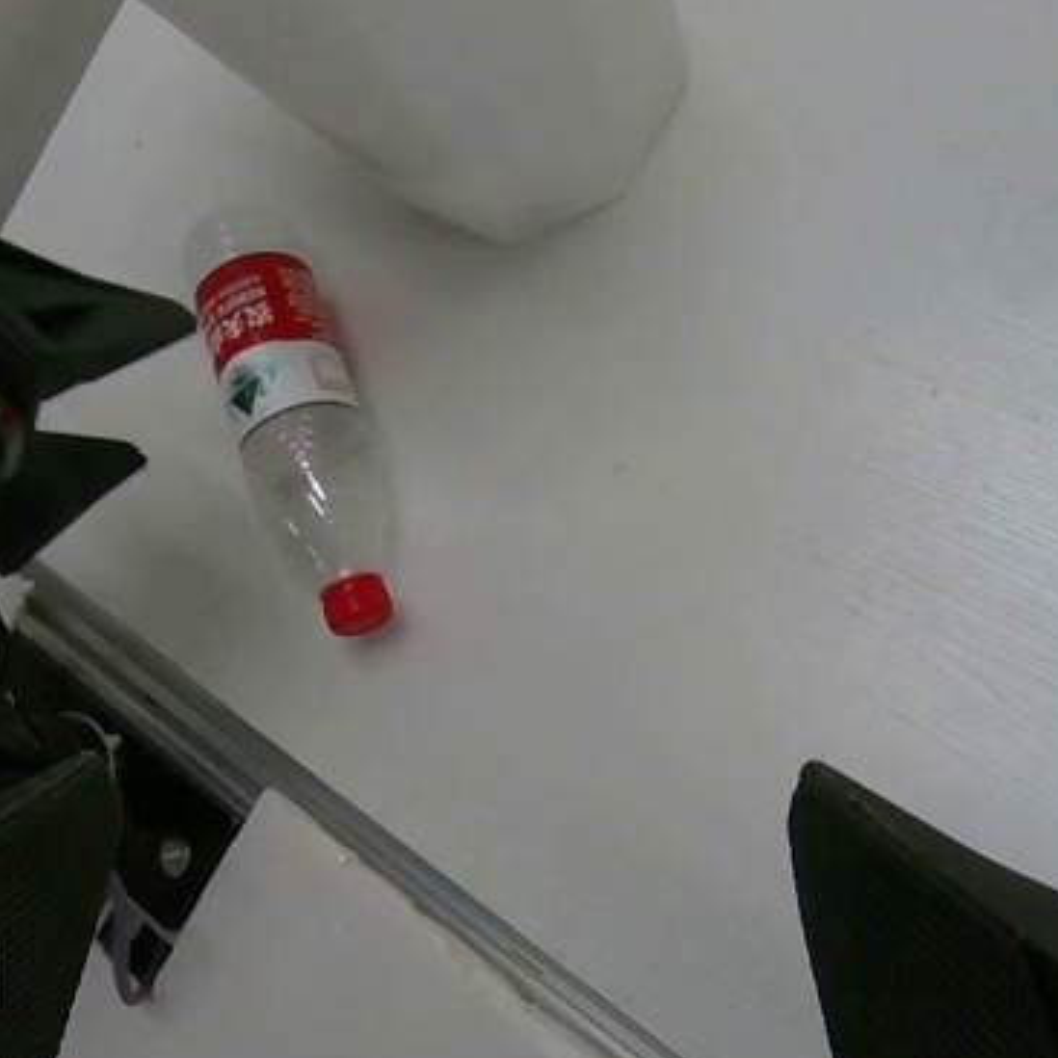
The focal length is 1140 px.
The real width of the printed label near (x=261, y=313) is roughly 5.7 centimeters.
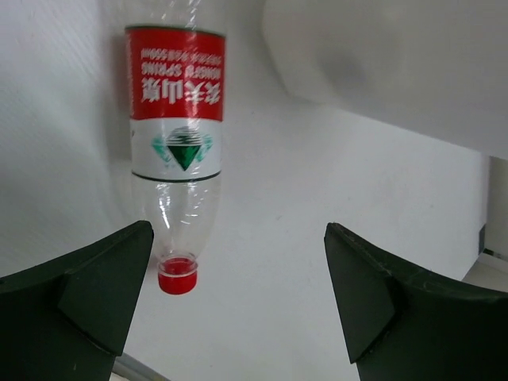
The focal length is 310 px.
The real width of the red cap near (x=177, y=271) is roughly 3.2 centimeters.
